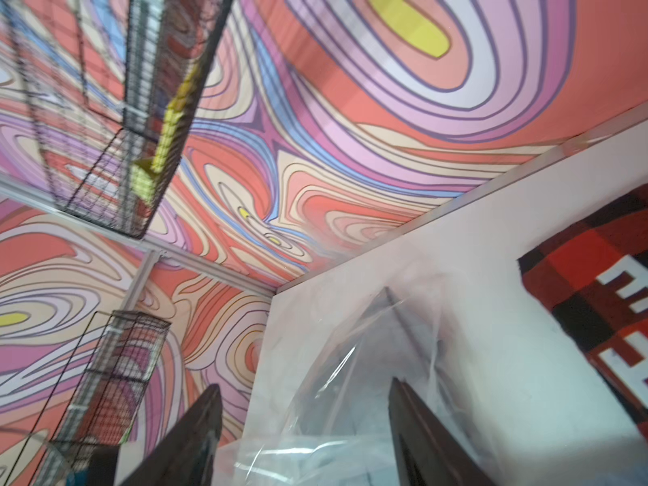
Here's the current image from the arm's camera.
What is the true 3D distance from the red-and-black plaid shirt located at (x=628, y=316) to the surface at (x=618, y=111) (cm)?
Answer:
23.8 centimetres.
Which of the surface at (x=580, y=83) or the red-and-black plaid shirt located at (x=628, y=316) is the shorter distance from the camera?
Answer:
The red-and-black plaid shirt located at (x=628, y=316).
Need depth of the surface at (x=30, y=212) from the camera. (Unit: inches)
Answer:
24.8 inches.
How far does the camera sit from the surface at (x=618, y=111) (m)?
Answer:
0.323 metres.
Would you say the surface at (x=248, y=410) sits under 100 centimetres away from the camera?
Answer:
Yes.
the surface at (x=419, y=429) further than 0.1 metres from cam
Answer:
No.
